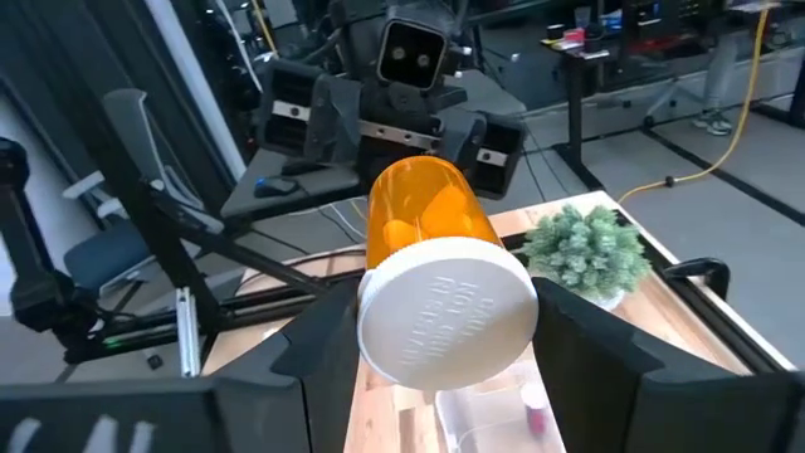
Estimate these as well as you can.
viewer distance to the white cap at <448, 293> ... 3.5 inches
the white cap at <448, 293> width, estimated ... 1.6 inches
